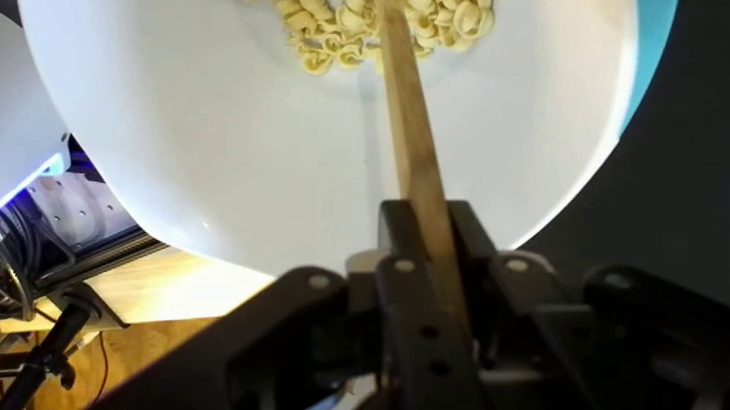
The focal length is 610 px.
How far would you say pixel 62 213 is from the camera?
0.617 metres

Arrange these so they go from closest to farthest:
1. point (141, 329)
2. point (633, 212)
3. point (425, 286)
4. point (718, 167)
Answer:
point (425, 286) < point (718, 167) < point (633, 212) < point (141, 329)

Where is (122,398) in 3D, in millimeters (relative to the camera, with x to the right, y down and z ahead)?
(-36, 28, 88)

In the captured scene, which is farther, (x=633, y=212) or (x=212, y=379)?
(x=633, y=212)

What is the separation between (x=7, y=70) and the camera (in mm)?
429

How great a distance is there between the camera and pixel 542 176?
281mm

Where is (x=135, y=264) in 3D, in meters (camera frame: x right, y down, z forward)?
(-0.256, 0.067, 0.661)

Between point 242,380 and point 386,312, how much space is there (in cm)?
2.8

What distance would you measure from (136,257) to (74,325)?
19.7cm

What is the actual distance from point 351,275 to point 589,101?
166 millimetres

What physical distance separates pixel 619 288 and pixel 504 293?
0.072ft

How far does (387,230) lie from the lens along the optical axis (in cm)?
15.2

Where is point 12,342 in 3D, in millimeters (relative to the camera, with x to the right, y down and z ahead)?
(-513, 201, 855)

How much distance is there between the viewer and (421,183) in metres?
0.163

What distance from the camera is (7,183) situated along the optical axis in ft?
1.481

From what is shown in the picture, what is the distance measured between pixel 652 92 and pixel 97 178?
0.453 meters

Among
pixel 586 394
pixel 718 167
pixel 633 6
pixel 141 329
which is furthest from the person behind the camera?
pixel 141 329

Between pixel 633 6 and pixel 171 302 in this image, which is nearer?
pixel 633 6

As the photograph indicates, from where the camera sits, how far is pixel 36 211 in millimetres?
533

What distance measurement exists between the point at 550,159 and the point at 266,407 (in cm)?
20.6

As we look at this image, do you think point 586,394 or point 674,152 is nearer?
point 586,394

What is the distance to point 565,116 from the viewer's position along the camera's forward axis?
0.888 feet

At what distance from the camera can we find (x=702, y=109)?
0.411 m
